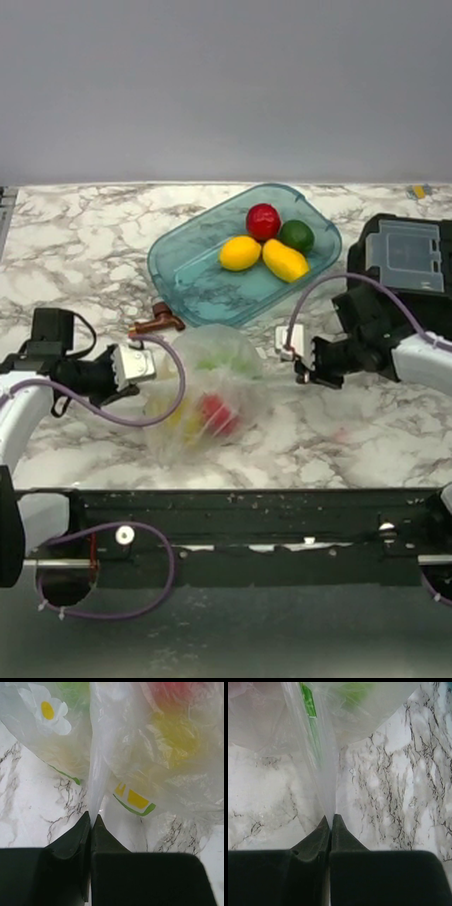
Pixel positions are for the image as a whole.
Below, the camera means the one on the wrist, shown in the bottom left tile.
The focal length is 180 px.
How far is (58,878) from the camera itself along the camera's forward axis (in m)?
0.047

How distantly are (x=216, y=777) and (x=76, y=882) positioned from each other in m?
0.130

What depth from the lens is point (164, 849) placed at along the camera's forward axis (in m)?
0.202

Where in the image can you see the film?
(96, 782)

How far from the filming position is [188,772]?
14.2cm

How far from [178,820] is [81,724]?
0.461ft

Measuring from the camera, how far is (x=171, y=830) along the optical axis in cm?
20.1

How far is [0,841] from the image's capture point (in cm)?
21.4

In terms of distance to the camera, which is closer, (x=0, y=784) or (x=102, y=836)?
(x=102, y=836)

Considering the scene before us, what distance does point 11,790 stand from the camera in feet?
0.696

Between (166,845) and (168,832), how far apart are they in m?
0.014

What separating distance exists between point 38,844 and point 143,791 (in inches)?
5.66

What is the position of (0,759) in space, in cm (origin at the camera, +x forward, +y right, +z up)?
(21.3, -13.6, 4.2)

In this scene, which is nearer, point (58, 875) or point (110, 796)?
point (58, 875)

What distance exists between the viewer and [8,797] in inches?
8.36

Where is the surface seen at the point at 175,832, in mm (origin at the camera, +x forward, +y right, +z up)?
(201, 68, -41)

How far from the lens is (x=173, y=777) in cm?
14.2

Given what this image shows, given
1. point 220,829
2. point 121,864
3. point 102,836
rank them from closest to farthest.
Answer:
point 121,864 → point 102,836 → point 220,829
